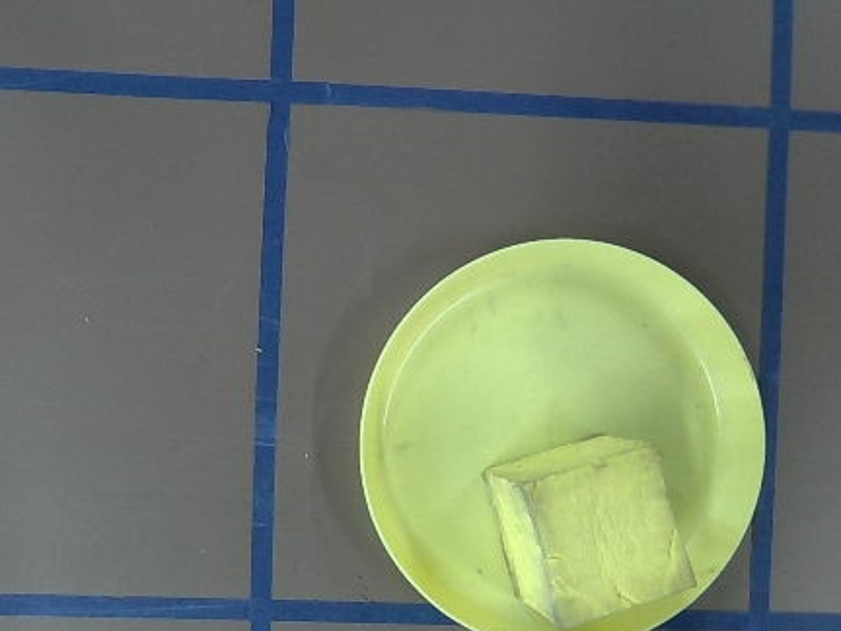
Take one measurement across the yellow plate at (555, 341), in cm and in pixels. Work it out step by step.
Actual size ~ 18.5 cm
Edge pixels: (361, 445), (764, 445)
Size in pixels = 764 - 361 = 403 px
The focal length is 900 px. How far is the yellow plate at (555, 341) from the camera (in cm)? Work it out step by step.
Depth = focal length * actual size / size in pixels = 900 * 18.5 / 403 = 41.3 cm
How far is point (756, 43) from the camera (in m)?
0.42
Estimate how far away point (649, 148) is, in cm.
41.9
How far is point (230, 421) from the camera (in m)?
0.41
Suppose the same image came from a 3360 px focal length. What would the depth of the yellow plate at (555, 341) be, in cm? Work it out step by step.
Depth = focal length * actual size / size in pixels = 3360 * 18.5 / 403 = 154.2 cm
